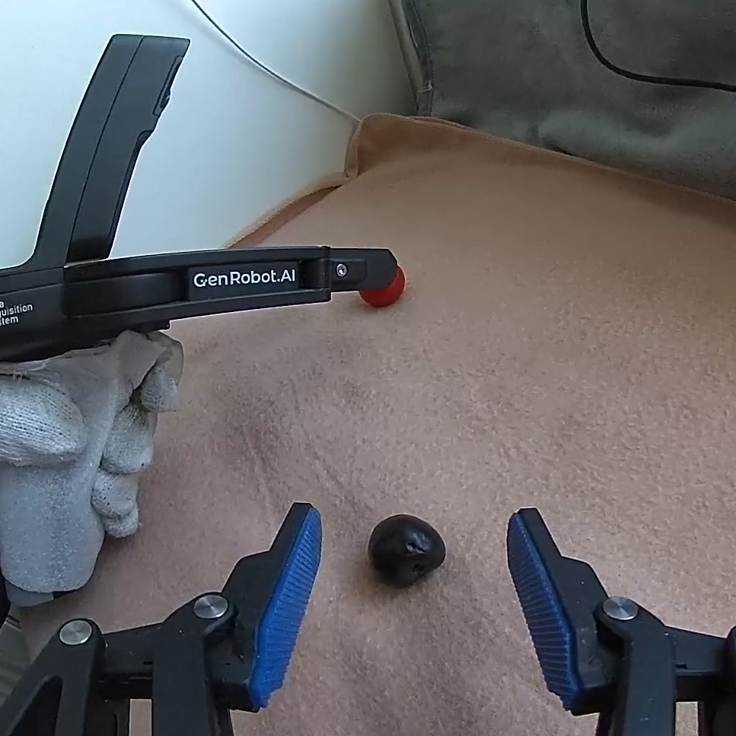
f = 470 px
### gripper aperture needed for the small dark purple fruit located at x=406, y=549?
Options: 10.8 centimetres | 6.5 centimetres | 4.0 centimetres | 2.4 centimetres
2.4 centimetres

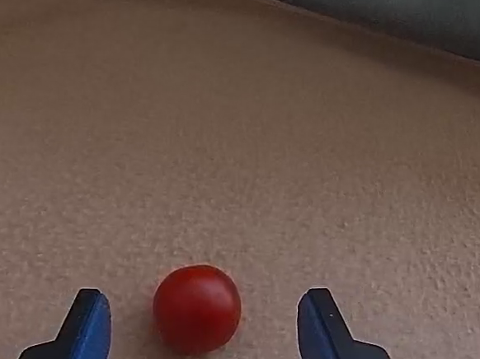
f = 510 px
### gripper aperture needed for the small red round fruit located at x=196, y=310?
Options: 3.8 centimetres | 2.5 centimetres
2.5 centimetres

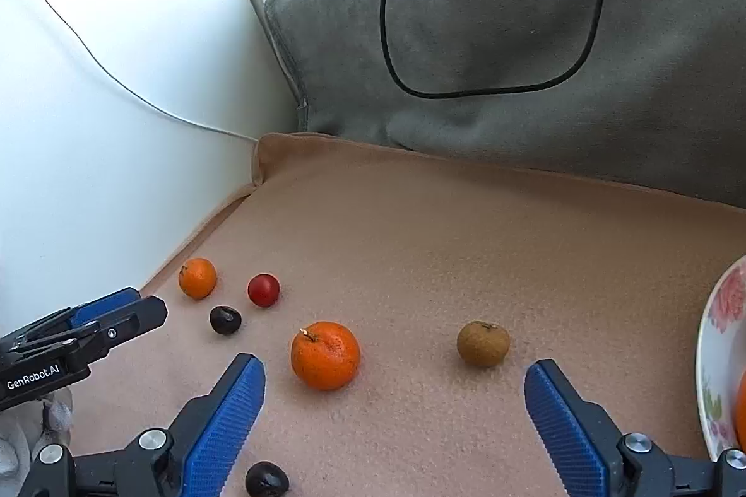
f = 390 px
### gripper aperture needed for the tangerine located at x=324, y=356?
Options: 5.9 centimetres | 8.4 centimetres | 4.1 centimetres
4.1 centimetres

